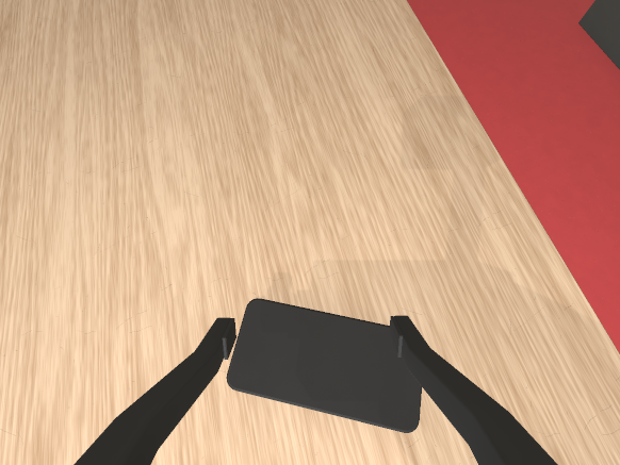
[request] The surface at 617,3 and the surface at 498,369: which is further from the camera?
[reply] The surface at 617,3
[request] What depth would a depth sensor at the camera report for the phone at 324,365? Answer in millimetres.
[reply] 230 millimeters
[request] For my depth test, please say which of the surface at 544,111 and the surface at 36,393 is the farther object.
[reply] The surface at 544,111
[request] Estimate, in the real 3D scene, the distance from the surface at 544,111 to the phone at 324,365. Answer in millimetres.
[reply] 1642 millimeters
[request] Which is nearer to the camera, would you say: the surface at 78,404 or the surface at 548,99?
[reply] The surface at 78,404
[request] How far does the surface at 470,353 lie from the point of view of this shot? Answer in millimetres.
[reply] 234 millimeters
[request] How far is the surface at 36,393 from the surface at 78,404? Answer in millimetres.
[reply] 36 millimeters
